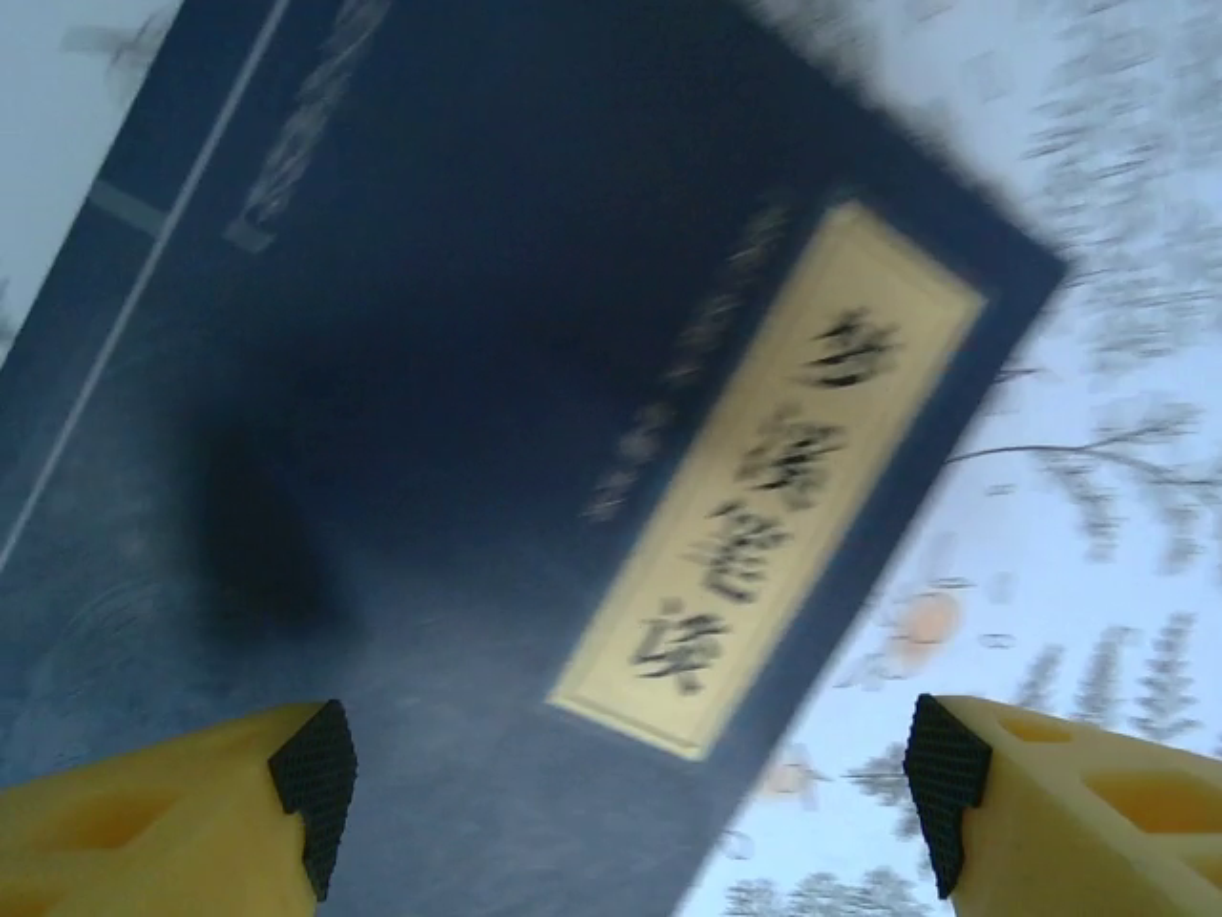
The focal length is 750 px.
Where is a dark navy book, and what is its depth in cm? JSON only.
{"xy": [499, 371], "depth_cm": 10.7}
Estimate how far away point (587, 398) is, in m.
0.111
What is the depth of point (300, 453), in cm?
10.3
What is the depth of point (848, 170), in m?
0.112
